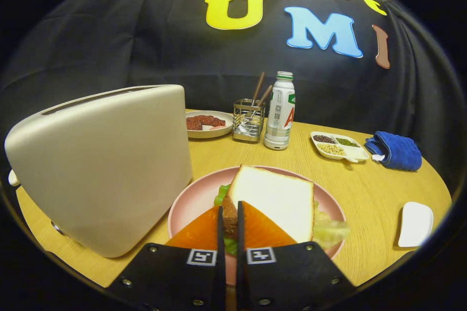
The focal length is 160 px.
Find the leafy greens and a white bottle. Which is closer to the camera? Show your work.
Leafy greens: pixel (330, 231), depth ≈ 12.8 cm
White bottle: pixel (280, 113), depth ≈ 34.5 cm
Comparison: 12.8 < 34.5
Closer: leafy greens
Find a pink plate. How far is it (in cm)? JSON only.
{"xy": [191, 200], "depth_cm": 20.0}
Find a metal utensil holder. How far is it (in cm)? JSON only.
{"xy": [248, 120], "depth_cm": 40.5}
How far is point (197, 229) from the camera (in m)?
0.096
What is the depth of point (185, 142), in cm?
21.4
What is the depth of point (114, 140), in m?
0.100
